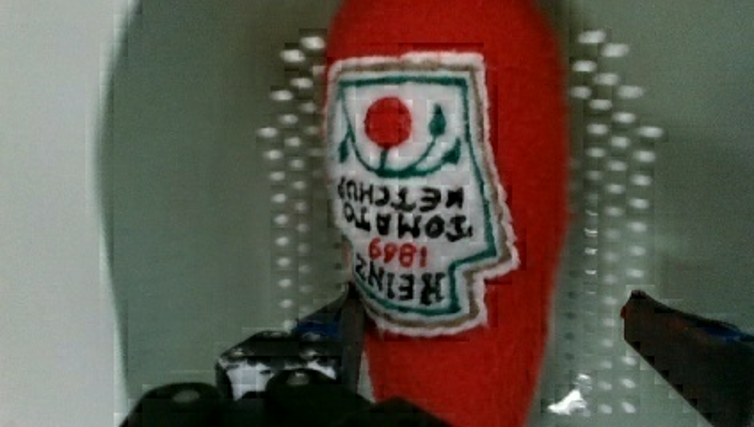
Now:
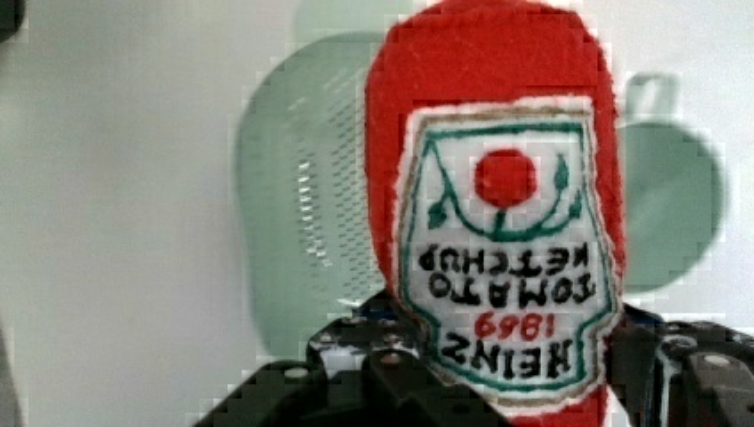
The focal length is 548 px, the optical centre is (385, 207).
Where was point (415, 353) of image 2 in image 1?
on the gripper
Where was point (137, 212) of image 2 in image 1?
out of view
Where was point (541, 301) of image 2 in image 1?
moved
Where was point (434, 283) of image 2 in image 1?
moved
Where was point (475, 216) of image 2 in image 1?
moved
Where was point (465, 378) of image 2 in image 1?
moved
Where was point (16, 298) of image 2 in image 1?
out of view
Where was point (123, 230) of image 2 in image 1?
out of view
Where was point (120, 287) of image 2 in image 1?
out of view
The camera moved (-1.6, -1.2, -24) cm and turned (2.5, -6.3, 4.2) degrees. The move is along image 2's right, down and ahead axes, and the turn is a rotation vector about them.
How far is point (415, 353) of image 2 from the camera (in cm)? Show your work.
Match in image 1: it moves with the camera, so can't triangulate
Depth ≈ 11.6 cm
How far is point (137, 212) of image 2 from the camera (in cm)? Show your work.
Match in image 1: out of view, so can't triangulate
Depth ≈ 40.7 cm
